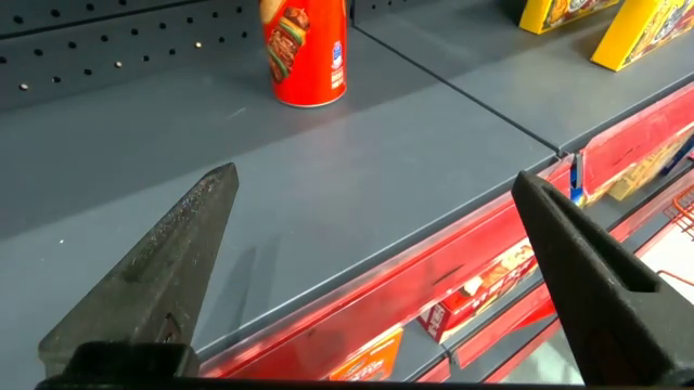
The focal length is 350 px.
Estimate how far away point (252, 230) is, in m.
0.227
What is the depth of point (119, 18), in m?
0.328
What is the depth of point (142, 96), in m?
0.339
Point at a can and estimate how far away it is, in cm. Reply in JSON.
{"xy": [305, 23], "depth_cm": 28.1}
